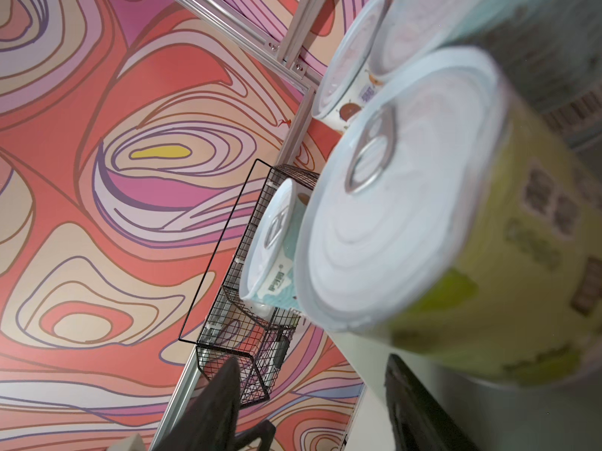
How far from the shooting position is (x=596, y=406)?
5.8 centimetres

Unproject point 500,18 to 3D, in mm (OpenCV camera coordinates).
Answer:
(48, -47, 59)

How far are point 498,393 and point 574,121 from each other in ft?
0.26

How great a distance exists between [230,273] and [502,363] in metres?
0.48

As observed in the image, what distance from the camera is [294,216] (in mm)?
135

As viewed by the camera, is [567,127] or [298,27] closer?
[567,127]

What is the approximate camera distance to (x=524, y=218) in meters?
0.04

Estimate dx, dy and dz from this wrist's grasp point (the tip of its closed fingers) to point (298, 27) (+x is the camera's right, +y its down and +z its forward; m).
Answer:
(-0.004, -0.351, 0.315)

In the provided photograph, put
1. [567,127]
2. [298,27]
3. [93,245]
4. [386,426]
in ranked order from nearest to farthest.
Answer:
[567,127] → [298,27] → [93,245] → [386,426]

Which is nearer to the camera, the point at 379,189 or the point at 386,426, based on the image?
the point at 379,189

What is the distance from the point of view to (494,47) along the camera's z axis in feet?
0.21

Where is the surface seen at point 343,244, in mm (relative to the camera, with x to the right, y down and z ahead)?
(12, 5, 72)

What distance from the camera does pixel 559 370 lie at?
0.06 metres

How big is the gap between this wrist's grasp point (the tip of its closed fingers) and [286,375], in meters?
0.57

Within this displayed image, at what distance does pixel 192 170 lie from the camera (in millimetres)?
495

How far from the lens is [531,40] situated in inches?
2.39

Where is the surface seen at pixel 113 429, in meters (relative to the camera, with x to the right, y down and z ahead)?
(-0.352, 0.361, 0.486)

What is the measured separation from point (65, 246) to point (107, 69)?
29.5 cm

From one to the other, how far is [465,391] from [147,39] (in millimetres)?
618

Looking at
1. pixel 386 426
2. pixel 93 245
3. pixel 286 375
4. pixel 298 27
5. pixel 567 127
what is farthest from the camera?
pixel 286 375

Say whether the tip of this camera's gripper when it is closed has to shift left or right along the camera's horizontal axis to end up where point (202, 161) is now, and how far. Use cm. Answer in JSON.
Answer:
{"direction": "left", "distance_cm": 19.3}

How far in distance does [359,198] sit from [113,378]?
611mm

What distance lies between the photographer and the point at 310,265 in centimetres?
8.5

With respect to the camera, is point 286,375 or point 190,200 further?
point 286,375

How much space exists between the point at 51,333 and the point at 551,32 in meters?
0.66

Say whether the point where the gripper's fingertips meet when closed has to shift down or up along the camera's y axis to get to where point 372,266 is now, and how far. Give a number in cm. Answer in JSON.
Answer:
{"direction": "up", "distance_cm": 4.2}

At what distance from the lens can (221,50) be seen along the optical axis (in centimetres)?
49.8
